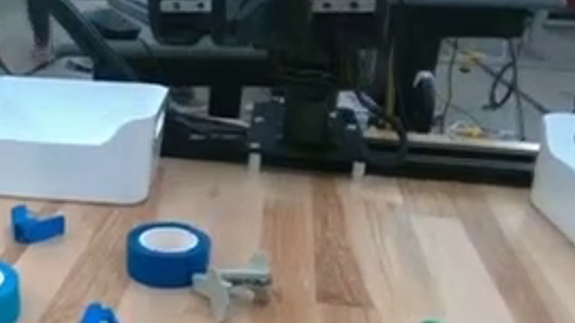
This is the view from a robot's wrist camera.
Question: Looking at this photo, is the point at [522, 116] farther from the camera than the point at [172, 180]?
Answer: Yes.

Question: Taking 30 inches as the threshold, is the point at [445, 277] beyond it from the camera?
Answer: No.

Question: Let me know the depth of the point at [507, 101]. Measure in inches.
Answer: About 169.4 inches.

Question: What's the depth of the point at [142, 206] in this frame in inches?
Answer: About 24.3 inches.

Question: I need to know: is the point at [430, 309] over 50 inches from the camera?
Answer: No.

